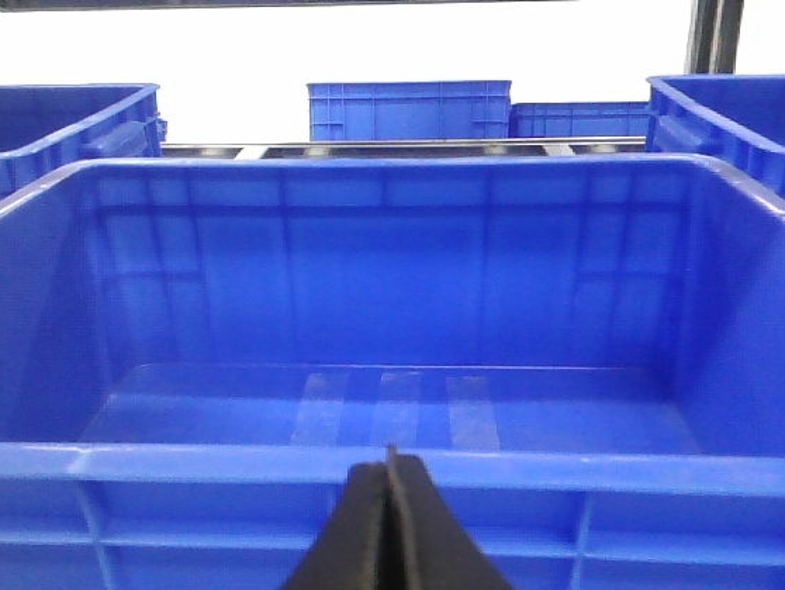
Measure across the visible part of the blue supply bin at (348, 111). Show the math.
Real span ≈ 41.2 cm
Edges: (311, 112), (510, 109)
Span in pixels = √((510 − 311)² + (112 − 109)²) = 199 px
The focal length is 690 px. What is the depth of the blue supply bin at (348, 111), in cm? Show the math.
Distance from the camera = focal length × real span / span in pixels = 690 × 41.2 / 199 = 142.9 cm
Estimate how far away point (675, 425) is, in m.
0.462
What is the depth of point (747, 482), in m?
0.179
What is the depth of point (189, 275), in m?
0.501
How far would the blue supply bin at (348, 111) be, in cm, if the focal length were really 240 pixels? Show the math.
Distance from the camera = focal length × real span / span in pixels = 240 × 41.2 / 199 = 49.7 cm
